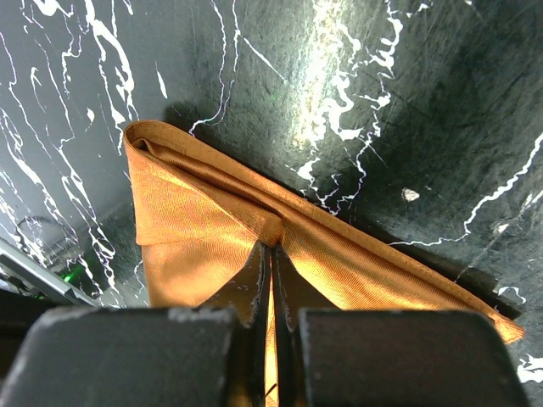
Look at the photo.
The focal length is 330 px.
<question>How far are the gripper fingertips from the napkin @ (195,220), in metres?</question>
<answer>About 0.041m.</answer>
